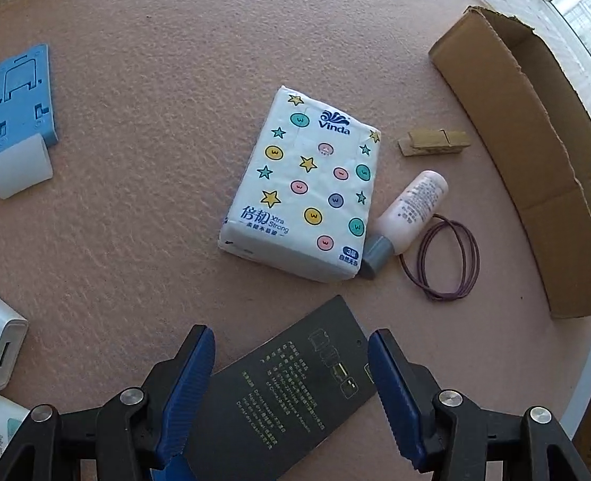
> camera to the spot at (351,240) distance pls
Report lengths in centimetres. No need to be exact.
13 centimetres
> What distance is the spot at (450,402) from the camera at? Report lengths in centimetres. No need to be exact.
7 centimetres
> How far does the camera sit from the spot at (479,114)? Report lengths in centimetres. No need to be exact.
21 centimetres
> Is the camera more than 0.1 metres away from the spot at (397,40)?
Yes
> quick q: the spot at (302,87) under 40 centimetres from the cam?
Yes
